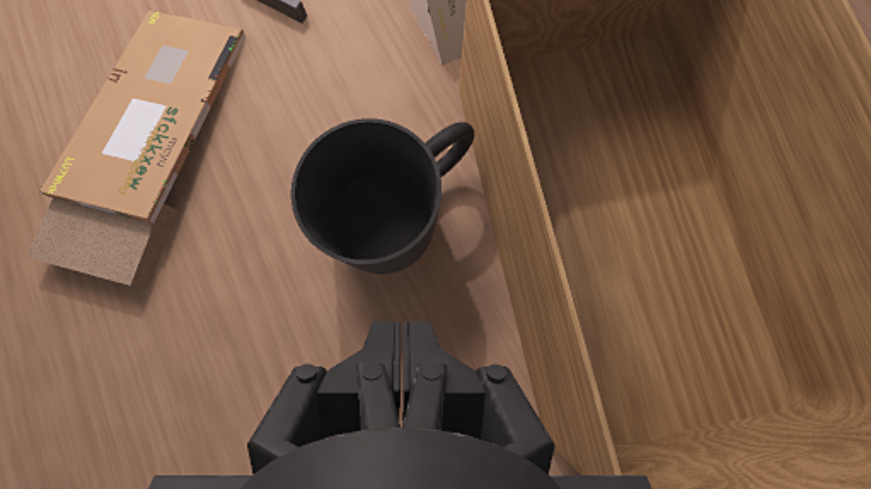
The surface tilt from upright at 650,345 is 90°.
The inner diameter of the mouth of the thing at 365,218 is 7.4 centimetres.
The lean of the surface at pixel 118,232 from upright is 90°.
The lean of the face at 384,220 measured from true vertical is 90°.
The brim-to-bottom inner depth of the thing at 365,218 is 7.5 centimetres.
